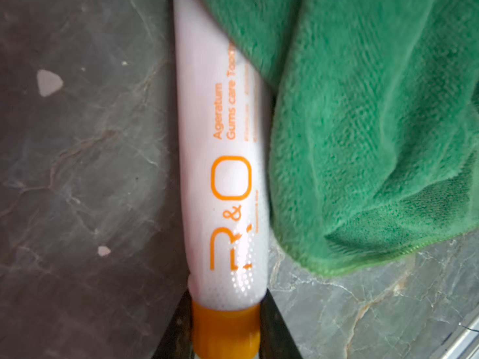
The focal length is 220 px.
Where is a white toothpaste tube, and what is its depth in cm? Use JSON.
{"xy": [224, 105], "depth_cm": 7.7}
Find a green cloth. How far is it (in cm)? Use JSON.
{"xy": [405, 150], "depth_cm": 9.8}
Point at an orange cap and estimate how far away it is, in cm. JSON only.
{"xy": [226, 333], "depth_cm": 7.9}
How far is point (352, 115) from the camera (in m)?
0.085
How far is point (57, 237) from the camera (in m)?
0.086
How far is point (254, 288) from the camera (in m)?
0.081
